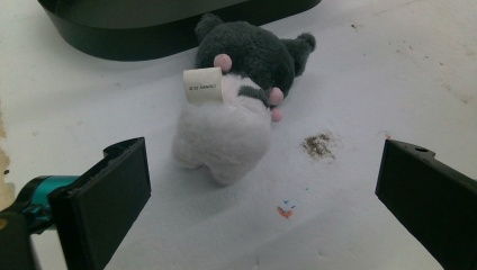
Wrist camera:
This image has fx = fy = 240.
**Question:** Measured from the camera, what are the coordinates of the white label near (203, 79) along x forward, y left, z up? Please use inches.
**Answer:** (4.3, 0.6, 1.0)

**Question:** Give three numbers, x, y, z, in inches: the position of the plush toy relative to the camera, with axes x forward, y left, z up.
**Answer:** (4.3, 0.2, -0.1)

